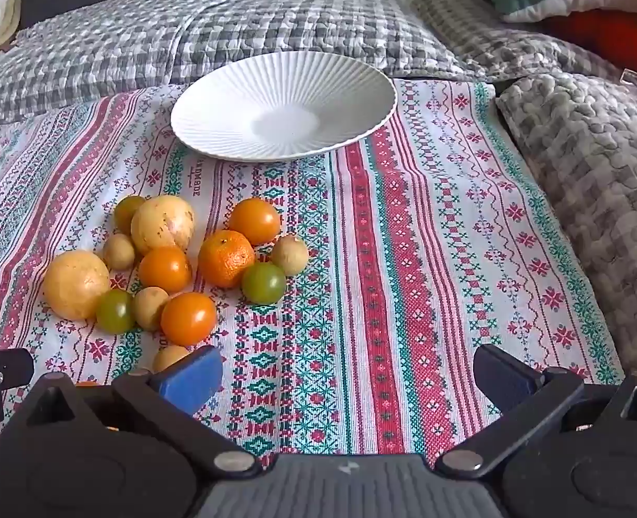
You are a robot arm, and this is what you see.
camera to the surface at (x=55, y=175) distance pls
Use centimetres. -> That's 33.7 centimetres.
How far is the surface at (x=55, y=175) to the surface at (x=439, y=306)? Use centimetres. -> The distance is about 39.1 centimetres.
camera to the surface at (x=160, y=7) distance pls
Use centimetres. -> It's about 54.5 centimetres away.
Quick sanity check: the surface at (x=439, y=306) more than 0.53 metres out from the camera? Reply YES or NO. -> NO
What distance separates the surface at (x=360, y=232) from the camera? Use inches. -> It's about 11.2 inches away.
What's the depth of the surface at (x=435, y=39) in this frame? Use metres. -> Close to 0.450 metres.
